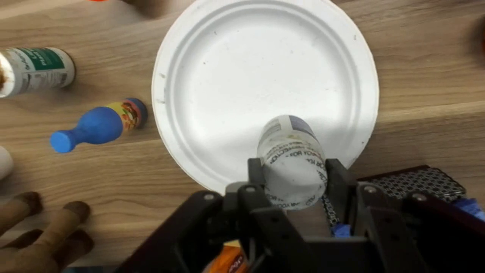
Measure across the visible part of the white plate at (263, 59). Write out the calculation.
True span ≈ 21.5 cm
Edge pixels: (152, 96), (378, 96)
Span in the image = 378 - 152 = 226 px
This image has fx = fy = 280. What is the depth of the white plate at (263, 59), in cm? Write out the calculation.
Distance from the camera = focal length * true span / span in the image = 280 * 21.5 / 226 = 26.6 cm
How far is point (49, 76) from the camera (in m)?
0.27
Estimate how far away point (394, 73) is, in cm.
26.3
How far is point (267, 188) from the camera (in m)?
0.17
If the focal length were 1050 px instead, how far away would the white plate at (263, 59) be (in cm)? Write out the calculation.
Distance from the camera = focal length * true span / span in the image = 1050 * 21.5 / 226 = 99.9 cm
